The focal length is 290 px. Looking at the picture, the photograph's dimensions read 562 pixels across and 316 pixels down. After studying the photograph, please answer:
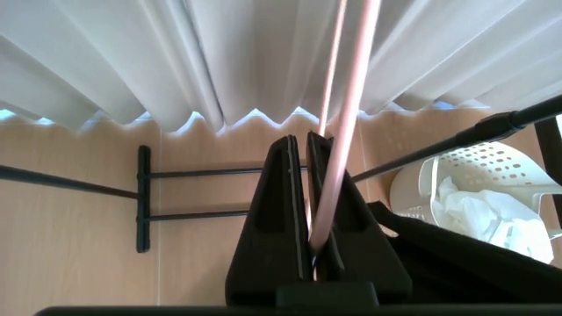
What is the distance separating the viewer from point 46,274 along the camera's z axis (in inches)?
39.75

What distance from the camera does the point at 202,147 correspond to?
1.110m

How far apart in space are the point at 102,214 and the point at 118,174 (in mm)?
174

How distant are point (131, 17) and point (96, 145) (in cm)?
71.5

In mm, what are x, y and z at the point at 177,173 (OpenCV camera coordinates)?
(-375, 55, 1072)

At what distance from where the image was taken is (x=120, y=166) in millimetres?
1052

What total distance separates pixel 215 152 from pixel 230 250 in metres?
0.379

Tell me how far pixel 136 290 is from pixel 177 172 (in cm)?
44.4

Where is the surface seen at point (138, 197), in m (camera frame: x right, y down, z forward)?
(-0.491, 0.135, 1.003)

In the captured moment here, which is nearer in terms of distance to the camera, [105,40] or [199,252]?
[105,40]

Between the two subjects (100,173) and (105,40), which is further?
(100,173)

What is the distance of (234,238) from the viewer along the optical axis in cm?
108.7

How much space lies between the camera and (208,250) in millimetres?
1076

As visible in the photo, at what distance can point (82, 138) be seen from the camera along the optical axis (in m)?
1.059

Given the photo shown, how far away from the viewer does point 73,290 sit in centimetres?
100.3

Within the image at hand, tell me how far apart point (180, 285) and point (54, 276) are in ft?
1.456

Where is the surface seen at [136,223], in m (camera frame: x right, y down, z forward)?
(-0.531, 0.244, 1.069)

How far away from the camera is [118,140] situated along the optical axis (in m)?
1.076

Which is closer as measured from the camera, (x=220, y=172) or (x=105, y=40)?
(x=105, y=40)

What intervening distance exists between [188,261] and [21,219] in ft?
2.057

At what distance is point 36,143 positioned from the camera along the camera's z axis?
1.030m
